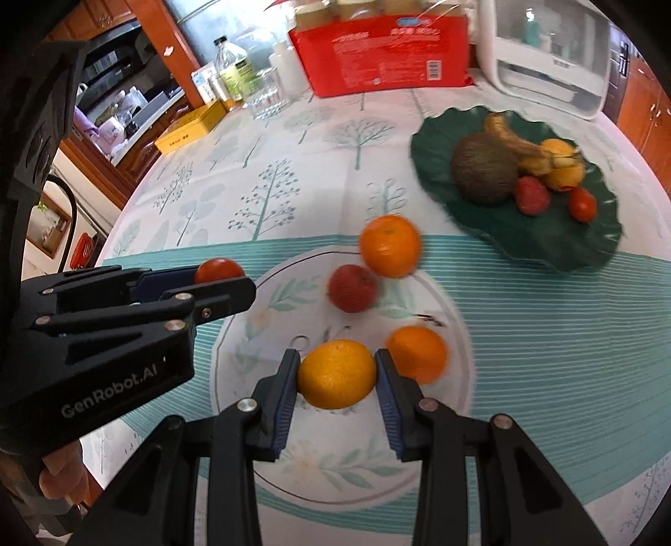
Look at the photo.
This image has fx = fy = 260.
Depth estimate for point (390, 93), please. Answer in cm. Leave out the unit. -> 33.0
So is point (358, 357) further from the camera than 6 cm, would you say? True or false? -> true
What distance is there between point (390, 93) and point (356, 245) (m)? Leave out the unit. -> 0.320
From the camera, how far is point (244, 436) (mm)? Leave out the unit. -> 66
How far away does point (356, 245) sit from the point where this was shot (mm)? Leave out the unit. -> 212
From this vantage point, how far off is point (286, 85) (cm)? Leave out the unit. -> 38.9
